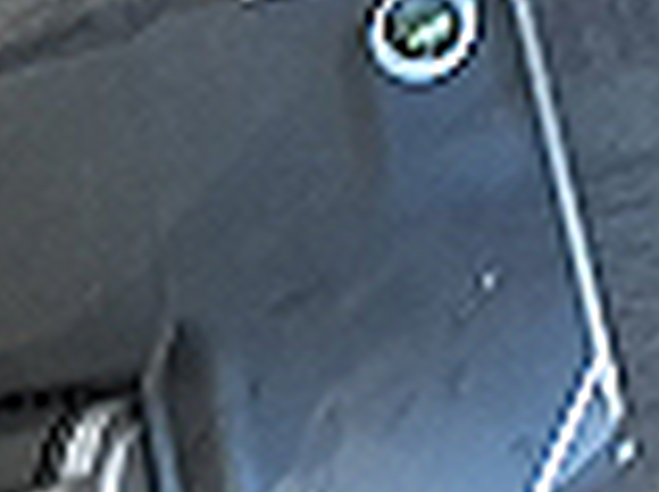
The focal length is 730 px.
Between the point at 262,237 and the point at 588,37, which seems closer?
the point at 262,237

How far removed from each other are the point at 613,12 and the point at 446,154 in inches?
14.23

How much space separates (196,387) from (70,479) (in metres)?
0.10

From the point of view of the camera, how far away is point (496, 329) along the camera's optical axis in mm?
395

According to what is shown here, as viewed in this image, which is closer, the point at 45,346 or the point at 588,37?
the point at 45,346

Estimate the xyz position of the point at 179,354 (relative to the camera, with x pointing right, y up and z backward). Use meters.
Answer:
(-0.084, -0.061, -0.400)

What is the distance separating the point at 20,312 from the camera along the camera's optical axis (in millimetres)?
465

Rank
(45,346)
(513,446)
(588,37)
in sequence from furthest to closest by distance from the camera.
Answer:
(588,37)
(45,346)
(513,446)

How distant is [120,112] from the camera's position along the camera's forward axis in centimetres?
49.7

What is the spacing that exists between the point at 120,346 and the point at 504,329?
0.754 ft

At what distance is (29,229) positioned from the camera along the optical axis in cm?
48.2

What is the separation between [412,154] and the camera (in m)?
0.42

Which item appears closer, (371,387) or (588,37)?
(371,387)

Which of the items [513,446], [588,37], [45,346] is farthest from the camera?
[588,37]

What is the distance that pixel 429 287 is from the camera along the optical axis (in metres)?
0.40

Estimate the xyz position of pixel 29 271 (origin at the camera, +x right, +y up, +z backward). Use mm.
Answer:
(-204, -17, -473)

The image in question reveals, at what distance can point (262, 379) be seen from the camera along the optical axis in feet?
1.33

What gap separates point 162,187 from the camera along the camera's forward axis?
1.436ft

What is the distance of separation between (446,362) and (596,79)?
1.297ft

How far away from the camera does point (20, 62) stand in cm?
75.5

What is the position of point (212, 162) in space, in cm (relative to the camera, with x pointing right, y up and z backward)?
(-7.1, 5.0, -43.6)

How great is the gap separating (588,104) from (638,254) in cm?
13.8

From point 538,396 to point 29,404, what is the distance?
12.03 inches
